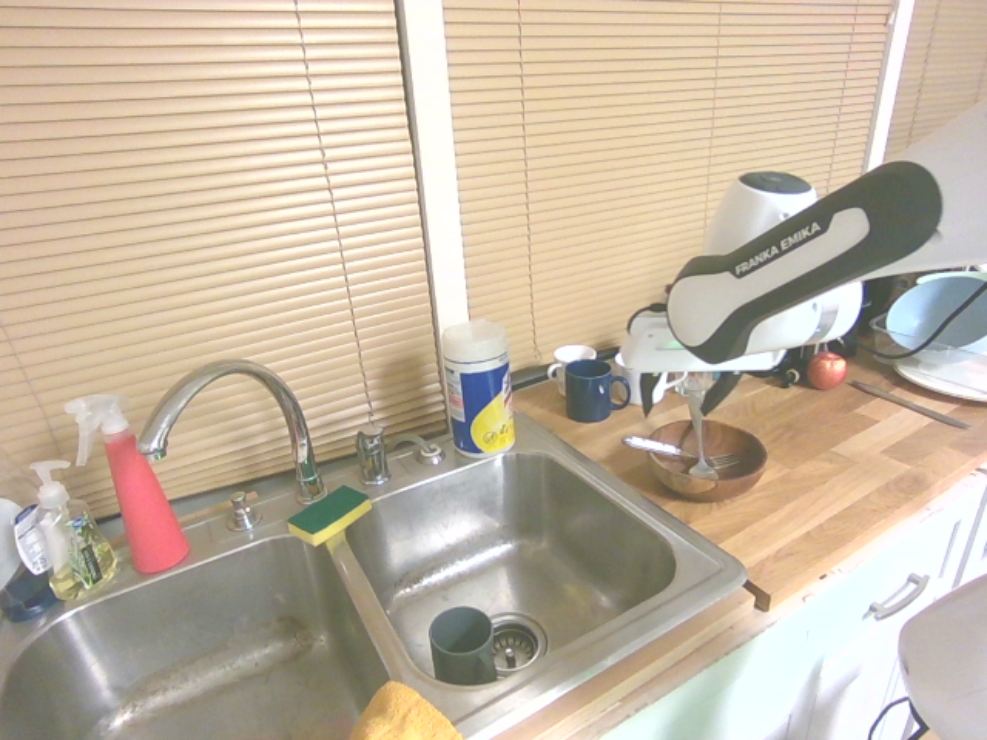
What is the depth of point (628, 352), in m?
0.721
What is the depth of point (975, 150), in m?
0.364
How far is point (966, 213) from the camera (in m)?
0.368
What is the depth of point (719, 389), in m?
0.789
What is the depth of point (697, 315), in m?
0.538
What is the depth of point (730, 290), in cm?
50.9
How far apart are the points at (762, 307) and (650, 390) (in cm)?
30.5
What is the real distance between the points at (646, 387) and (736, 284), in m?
0.287
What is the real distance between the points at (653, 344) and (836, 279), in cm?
29.0
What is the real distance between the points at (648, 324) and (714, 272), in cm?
17.7
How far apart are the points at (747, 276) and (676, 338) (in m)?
0.219
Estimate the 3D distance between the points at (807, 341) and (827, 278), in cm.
14.1
